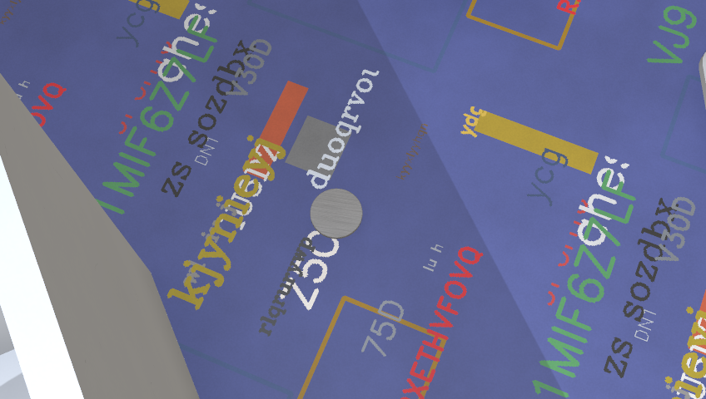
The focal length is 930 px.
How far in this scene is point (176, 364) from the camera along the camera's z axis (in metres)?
0.362

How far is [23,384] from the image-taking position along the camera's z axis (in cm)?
39.6

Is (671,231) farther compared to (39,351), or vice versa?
(671,231)

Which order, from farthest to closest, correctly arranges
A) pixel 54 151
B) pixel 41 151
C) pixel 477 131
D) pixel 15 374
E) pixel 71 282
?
pixel 477 131, pixel 15 374, pixel 54 151, pixel 41 151, pixel 71 282

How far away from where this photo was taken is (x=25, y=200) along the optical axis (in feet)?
0.667

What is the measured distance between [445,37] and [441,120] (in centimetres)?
4.5

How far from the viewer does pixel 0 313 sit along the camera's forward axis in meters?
0.359

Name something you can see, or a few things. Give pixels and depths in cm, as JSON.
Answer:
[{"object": "coin", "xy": [335, 214], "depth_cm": 42.3}]

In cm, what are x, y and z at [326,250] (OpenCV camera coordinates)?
(-1.2, 2.3, 41.9)

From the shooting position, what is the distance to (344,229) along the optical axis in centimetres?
42.1

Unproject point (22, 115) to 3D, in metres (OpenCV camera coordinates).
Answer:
(-0.088, -0.023, 0.248)

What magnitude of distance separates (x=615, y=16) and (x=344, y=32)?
0.441 ft

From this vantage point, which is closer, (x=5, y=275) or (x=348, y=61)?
(x=5, y=275)

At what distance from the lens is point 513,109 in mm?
444

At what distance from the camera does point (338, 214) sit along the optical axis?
0.423 m

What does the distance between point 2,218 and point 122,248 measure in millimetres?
157

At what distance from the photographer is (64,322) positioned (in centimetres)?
19.1

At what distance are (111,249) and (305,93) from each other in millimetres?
161
